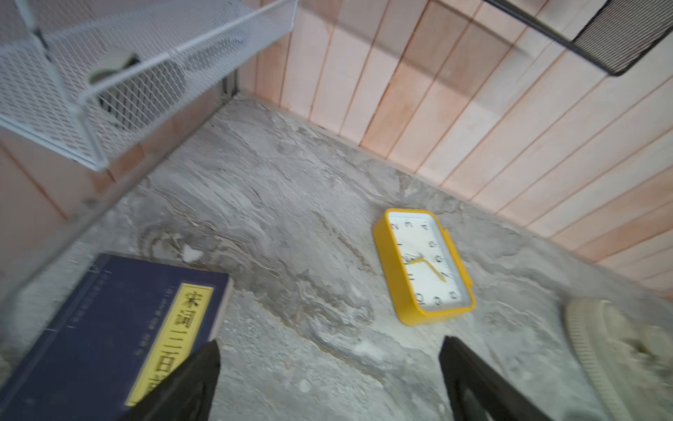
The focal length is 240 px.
[request] Say whether the arm needs to shift left or right to align with the yellow clock at <425, 265>.
[reply] right
[request] Compute the distance along the gripper's forward axis from the finger tips to the yellow clock at <425, 265>. I need it in metres.
[reply] 0.195
[request] After a 0.2m push forward along its pointing axis, is the end effector still shy of the blue book at <109, 328>? Reply YES or NO.
[reply] NO
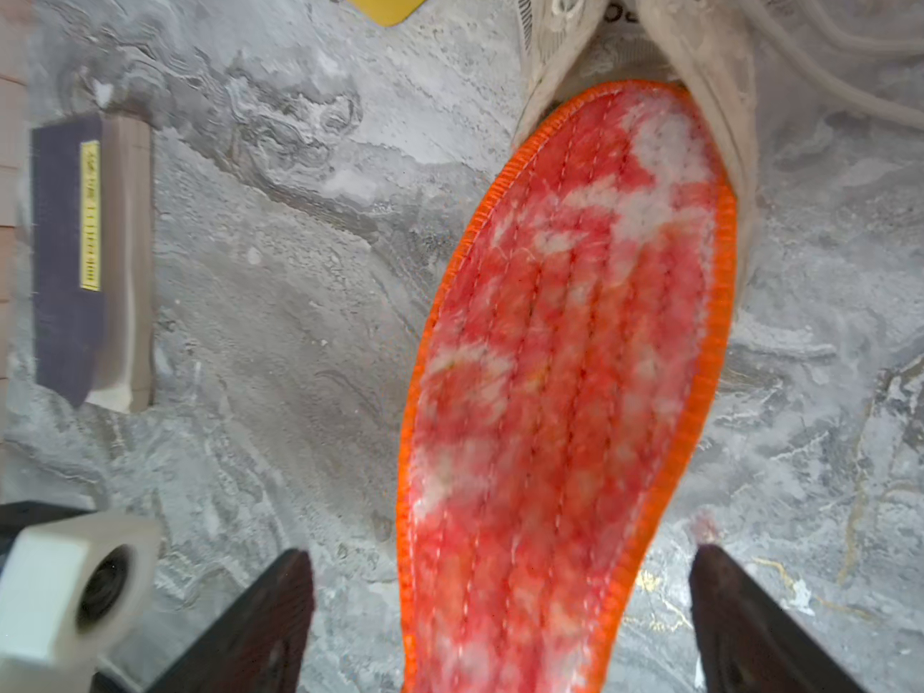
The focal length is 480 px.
[request] Say whether the arm needs to shift left or right to align with the shoe at <588, 13>.
[reply] right
[request] Compute the distance along the gripper's forward axis from the finger tips to the shoe at <588, 13>. I need it in metres.
[reply] 0.087
[request] After a 0.066m push forward along its pointing axis, is the end effector still shy of the insole at <558, 400>? Reply YES or NO.
[reply] NO
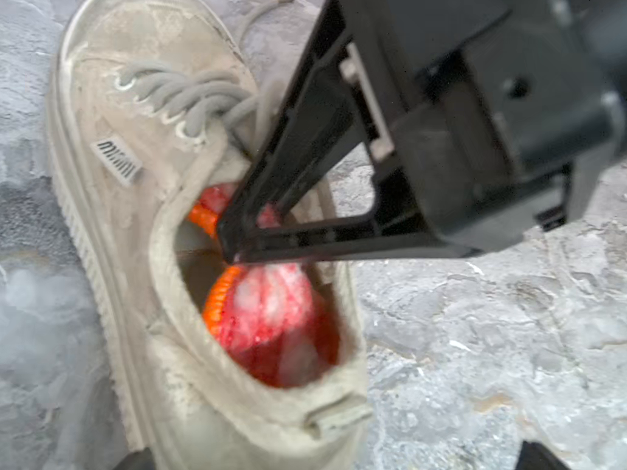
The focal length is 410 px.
[request] Say whether the arm needs to shift left or right to align with the beige sneaker at <143, 123>.
[reply] left
[request] Compute the distance along the gripper's forward axis from the finger tips to the beige sneaker at <143, 123>. I need it in metres.
[reply] 0.084
